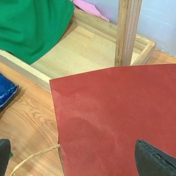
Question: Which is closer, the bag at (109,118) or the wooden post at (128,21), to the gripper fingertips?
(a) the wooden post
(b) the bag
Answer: (b)

